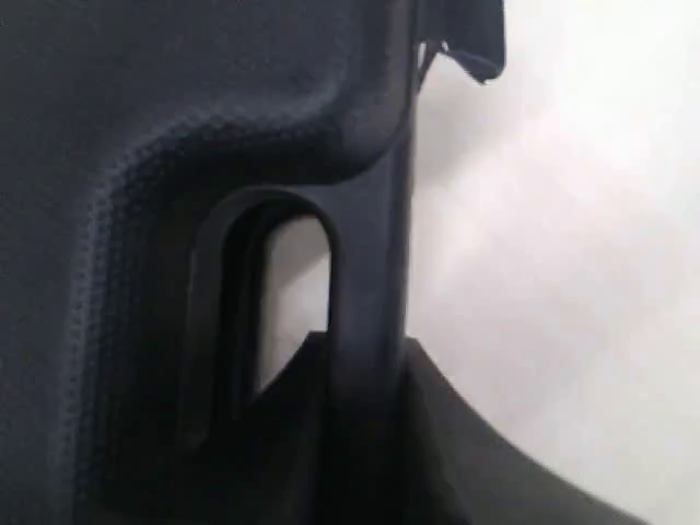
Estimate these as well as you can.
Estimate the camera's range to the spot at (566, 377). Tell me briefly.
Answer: Maybe 175 millimeters.
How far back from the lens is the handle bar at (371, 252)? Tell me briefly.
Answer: I'd say 98 millimeters.
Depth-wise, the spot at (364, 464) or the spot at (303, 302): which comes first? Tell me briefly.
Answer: The closer one is the spot at (364, 464).
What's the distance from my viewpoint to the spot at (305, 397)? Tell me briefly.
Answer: Approximately 87 millimeters.
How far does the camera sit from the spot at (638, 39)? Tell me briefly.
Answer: I'd say 187 millimeters.
